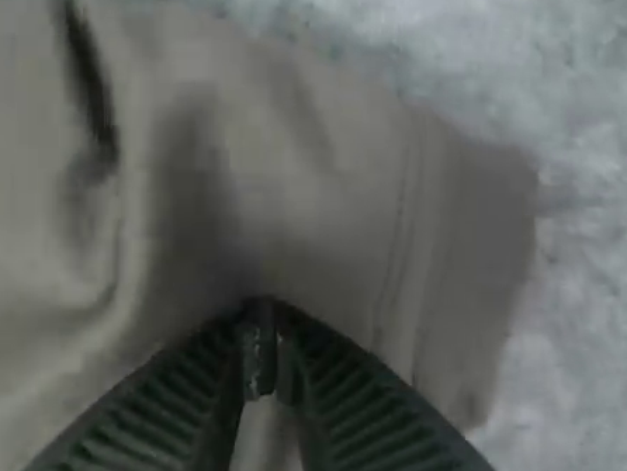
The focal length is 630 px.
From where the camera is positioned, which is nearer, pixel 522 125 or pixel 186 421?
pixel 186 421

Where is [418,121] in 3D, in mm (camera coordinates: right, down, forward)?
(21, -23, 124)

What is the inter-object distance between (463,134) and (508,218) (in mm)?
20

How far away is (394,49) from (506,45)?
0.023 metres

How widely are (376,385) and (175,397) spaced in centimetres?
3.3

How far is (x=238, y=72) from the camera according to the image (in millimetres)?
115

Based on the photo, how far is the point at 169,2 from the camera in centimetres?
12.0

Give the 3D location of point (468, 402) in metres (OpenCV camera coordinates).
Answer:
(0.035, 0.038, 0.144)

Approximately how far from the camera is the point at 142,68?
112mm

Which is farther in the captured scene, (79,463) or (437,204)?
(437,204)

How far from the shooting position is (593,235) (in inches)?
5.53

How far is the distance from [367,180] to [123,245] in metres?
0.048

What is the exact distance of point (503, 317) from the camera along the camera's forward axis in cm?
14.1

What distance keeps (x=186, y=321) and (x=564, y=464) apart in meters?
0.097

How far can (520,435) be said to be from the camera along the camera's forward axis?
0.151 metres

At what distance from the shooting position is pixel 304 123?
120 mm

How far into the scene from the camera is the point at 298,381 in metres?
0.113

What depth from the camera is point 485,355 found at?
0.463 feet

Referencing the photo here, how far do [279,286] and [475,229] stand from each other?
4.2 cm

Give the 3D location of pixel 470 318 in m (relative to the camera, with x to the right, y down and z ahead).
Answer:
(0.033, 0.018, 0.135)
